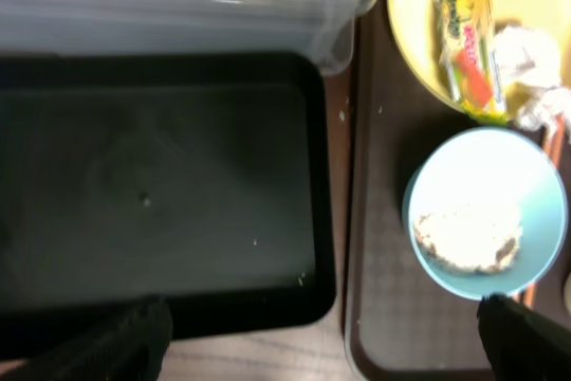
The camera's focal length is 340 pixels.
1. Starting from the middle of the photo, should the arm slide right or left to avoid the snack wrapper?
left
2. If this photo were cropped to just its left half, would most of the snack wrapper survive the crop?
no
